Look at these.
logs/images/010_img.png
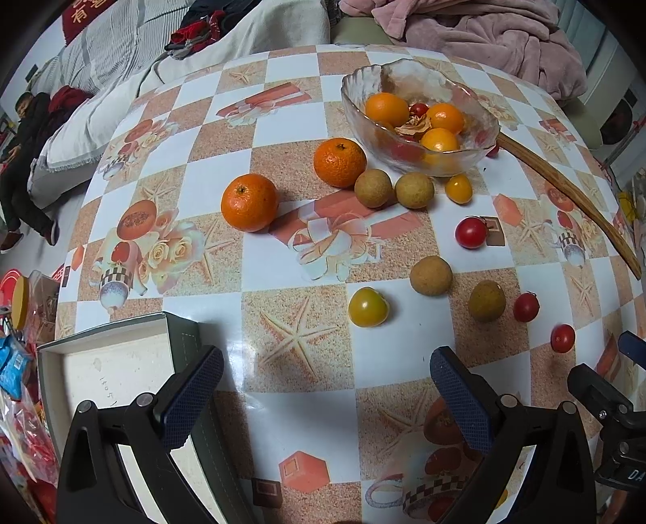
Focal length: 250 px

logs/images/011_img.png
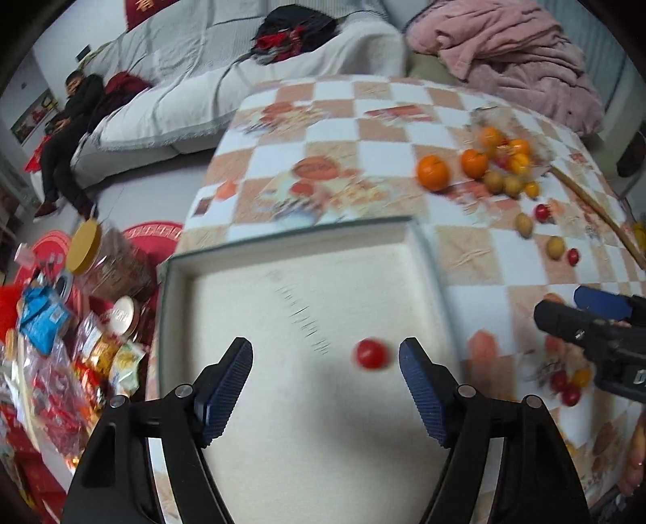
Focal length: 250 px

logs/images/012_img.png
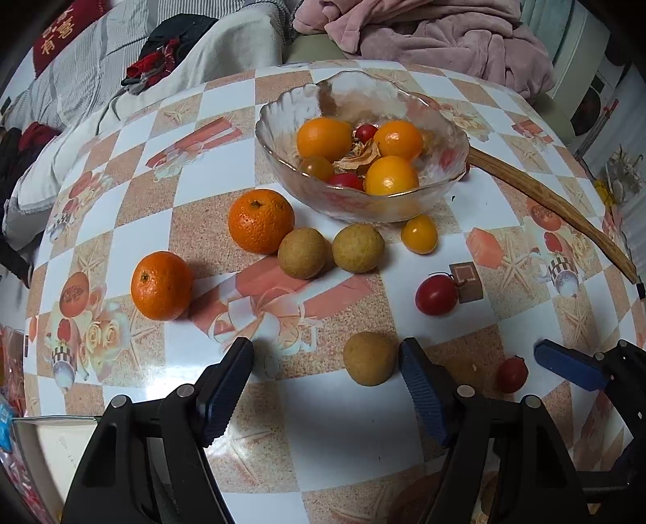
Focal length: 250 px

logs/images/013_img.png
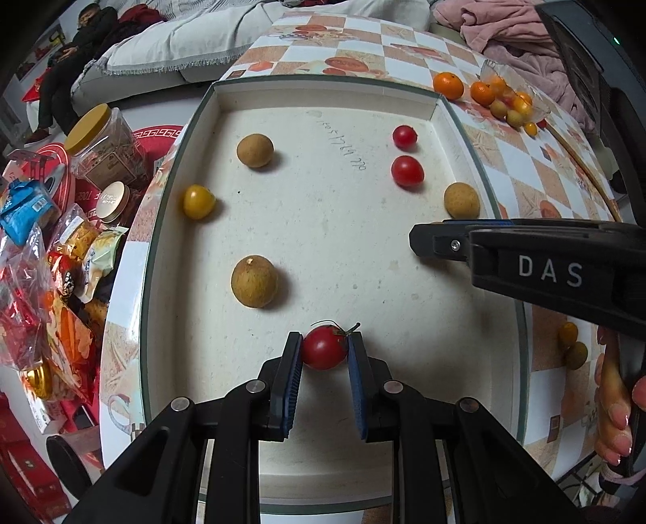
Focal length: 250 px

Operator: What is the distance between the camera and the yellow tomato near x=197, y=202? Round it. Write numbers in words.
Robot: thirteen centimetres
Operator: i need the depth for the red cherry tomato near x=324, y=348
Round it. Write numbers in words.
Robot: eleven centimetres
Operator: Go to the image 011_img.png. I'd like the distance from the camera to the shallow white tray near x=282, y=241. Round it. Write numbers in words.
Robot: nineteen centimetres
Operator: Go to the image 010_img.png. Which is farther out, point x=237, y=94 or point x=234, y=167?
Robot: point x=237, y=94
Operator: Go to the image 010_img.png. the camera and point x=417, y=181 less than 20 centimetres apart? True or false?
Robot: true
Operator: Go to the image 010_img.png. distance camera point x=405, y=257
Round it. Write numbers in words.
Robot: sixteen centimetres
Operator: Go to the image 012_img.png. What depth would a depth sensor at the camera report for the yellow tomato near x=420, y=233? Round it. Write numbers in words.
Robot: thirteen centimetres
